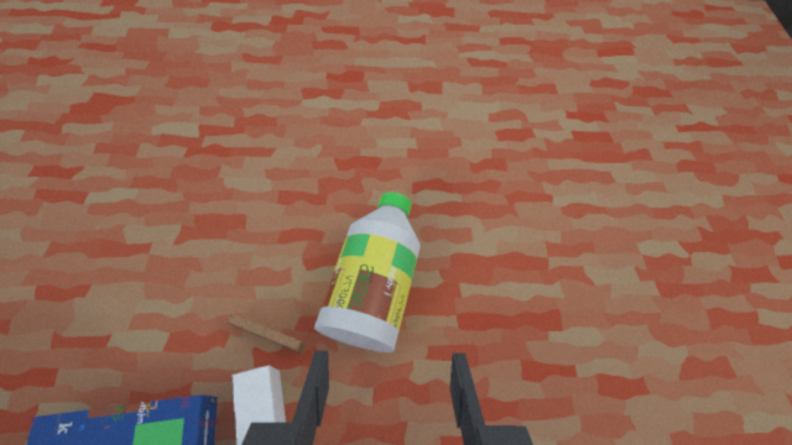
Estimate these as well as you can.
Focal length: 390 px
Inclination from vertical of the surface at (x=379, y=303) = 66°
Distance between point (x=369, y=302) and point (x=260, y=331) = 4.0 inches
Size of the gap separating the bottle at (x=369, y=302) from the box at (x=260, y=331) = 0.6 inches
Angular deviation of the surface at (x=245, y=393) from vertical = 90°
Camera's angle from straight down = 27°
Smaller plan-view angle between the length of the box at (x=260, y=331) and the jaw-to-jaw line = 20°
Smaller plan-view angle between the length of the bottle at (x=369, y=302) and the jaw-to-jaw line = 76°
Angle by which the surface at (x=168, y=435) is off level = 0°
